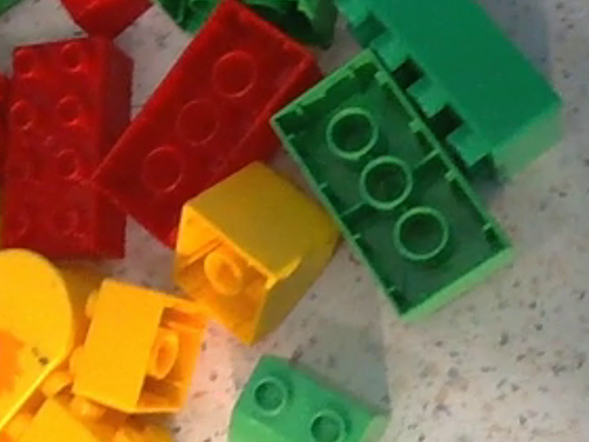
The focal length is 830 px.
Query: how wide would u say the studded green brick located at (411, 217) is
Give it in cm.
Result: About 3 centimeters.
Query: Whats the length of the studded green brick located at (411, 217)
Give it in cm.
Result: About 7 centimeters.
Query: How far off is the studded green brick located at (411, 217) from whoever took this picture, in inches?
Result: About 8 inches.
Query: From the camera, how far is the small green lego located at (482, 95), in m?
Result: About 0.19 meters.
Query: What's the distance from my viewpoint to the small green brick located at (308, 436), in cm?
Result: About 19 centimeters.
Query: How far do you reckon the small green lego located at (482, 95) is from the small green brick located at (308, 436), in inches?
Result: About 4 inches.
